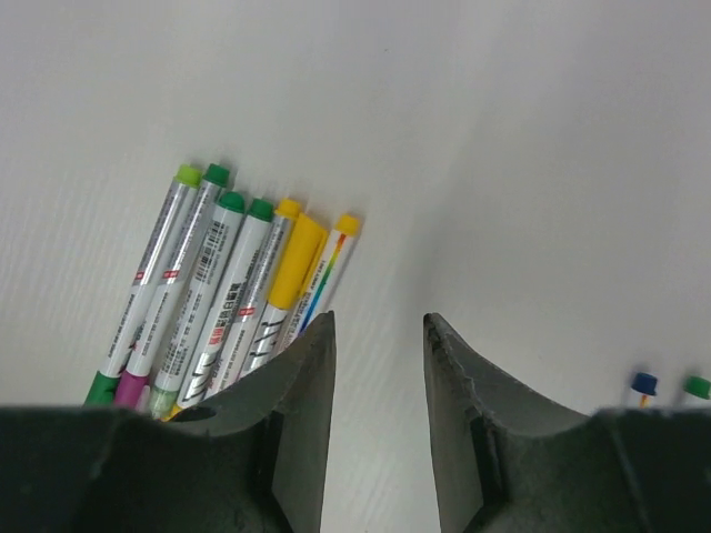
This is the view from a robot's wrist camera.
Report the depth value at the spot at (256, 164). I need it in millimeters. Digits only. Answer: 214
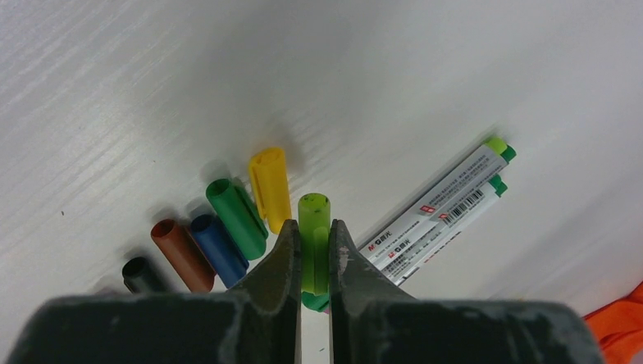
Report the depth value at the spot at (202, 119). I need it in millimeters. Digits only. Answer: 124
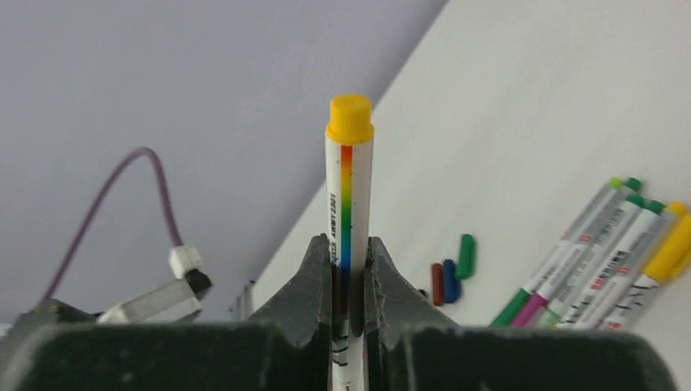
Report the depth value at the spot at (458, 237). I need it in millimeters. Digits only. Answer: 403
